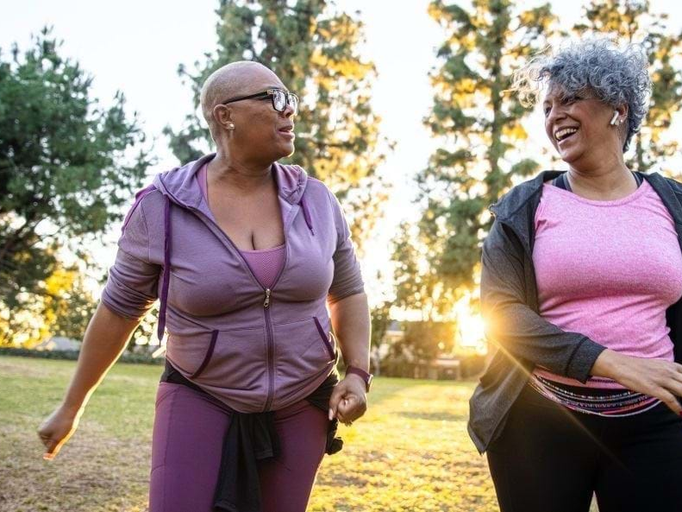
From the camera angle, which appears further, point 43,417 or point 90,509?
point 43,417

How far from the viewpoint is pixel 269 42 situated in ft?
107

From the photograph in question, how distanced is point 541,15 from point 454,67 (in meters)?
3.69

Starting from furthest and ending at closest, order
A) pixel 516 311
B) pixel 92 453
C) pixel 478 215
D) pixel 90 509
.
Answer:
pixel 478 215
pixel 92 453
pixel 90 509
pixel 516 311

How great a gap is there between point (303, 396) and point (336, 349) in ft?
0.77

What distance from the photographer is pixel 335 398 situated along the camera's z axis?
2944mm

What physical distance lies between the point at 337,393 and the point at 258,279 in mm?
540

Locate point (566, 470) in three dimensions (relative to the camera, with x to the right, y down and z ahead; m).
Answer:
(0.74, 0.71, 2.63)

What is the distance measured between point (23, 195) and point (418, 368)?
2152 centimetres

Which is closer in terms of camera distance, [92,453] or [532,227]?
[532,227]

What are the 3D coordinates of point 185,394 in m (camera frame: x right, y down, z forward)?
(-0.57, 0.50, 2.85)

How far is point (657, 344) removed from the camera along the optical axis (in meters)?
2.64

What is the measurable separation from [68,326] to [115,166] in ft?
43.4

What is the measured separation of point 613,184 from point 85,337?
6.78 ft

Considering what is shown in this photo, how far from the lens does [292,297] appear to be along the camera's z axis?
2.86m

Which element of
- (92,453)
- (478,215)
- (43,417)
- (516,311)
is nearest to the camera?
(516,311)

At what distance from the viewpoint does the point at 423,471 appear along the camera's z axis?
799 centimetres

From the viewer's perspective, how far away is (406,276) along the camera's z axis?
46.1m

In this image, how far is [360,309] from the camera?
3.28 metres

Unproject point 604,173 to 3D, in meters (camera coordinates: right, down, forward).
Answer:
(0.95, -0.30, 2.87)

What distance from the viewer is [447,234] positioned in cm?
3206

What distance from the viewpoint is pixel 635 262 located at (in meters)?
2.63
